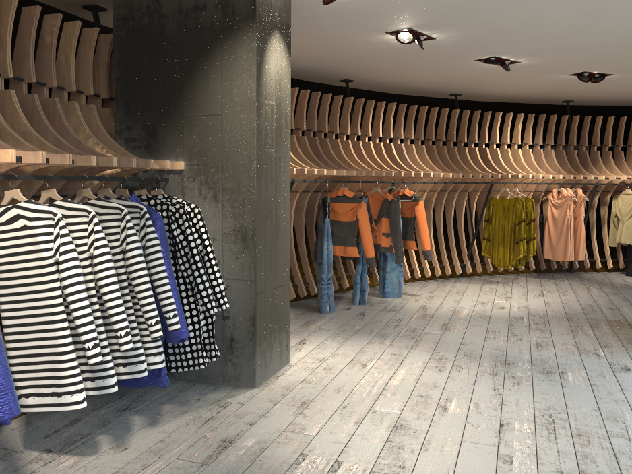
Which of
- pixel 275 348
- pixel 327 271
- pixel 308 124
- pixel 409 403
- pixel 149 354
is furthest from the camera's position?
pixel 308 124

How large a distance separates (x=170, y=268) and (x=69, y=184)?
1.00m

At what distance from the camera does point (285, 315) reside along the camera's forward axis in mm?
4580

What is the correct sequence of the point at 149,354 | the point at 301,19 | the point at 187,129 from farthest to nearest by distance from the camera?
the point at 301,19 → the point at 187,129 → the point at 149,354

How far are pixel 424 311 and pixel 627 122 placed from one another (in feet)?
33.6

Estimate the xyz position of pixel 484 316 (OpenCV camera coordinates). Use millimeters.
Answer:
(1795, 852, 6382)

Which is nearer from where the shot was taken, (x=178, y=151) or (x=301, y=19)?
(x=178, y=151)

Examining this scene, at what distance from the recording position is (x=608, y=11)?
4671 millimetres

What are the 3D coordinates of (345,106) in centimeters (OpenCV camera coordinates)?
(38, -168, 766)

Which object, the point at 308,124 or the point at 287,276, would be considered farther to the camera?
the point at 308,124

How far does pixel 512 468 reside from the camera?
9.78ft

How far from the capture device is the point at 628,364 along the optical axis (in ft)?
15.5

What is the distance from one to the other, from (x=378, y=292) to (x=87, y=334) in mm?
5320

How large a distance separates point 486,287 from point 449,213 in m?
1.32

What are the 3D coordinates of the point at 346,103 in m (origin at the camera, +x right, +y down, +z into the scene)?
(0.39, -1.71, 7.64)

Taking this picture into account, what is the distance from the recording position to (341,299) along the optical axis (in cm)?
729

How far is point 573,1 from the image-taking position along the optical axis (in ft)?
14.5

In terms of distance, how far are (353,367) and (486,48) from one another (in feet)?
11.5

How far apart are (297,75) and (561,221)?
4.43 metres

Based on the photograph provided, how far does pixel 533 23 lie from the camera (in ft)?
16.5

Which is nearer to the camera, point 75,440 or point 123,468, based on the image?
point 123,468

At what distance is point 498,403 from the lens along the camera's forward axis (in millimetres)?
3864

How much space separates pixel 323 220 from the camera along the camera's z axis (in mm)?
6454
